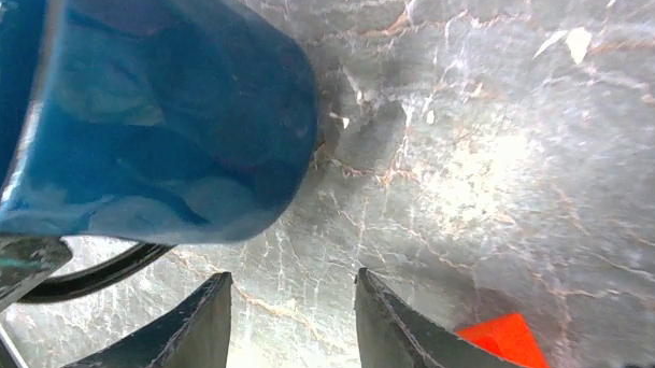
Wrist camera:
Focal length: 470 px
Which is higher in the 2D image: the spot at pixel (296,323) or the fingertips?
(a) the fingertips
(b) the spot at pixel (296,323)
(a)

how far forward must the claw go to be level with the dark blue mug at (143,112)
0.7 cm.

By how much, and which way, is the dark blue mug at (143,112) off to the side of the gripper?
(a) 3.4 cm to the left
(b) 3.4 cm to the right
(a)

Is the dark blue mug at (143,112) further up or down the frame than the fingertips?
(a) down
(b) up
(b)

